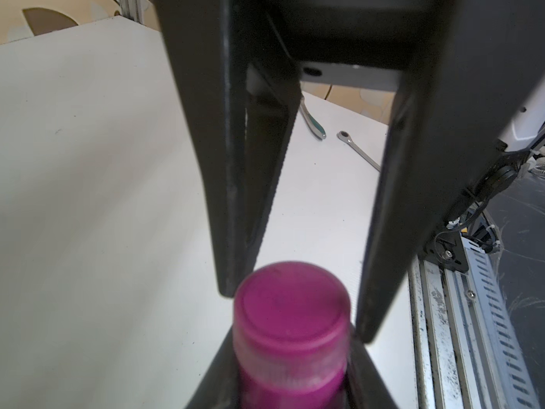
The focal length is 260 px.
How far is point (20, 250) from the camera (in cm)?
23.1
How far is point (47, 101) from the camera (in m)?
0.364
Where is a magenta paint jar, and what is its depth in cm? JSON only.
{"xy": [292, 304], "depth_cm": 7.2}
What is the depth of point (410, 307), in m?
0.302
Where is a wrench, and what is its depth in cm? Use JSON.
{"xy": [344, 136], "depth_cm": 50.0}
